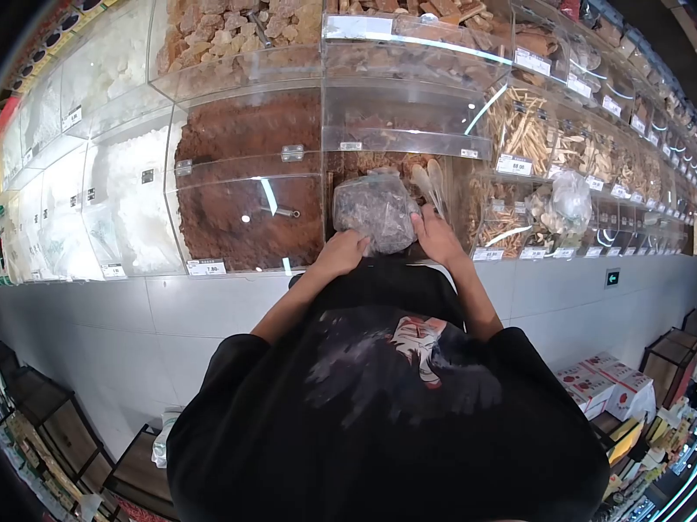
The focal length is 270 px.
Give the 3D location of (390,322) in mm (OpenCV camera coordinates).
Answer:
(50, 75, 318)

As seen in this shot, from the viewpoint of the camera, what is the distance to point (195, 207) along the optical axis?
0.509m

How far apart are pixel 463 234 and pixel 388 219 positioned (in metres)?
0.285

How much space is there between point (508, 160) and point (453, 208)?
0.235 m

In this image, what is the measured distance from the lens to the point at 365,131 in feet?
2.119

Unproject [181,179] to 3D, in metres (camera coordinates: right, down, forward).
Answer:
(-0.358, -0.175, 0.475)

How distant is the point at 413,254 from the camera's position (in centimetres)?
64.1

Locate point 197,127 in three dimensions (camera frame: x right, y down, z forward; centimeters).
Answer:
(-33.7, -29.5, 47.3)

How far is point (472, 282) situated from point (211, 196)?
548 millimetres

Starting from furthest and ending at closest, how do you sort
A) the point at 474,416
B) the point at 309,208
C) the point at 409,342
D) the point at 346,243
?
1. the point at 309,208
2. the point at 346,243
3. the point at 409,342
4. the point at 474,416

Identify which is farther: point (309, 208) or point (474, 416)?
point (309, 208)

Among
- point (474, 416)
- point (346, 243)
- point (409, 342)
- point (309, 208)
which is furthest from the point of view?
point (309, 208)

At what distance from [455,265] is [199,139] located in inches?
23.06

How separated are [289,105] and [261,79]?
0.087m

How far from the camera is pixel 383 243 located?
1.853 ft

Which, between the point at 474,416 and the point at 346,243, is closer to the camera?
the point at 474,416

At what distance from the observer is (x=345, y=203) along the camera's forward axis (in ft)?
1.790

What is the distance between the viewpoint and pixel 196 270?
547mm

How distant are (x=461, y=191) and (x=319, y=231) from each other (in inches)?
16.30

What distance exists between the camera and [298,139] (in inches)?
19.10

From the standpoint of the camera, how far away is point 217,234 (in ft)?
1.753

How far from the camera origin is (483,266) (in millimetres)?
1458
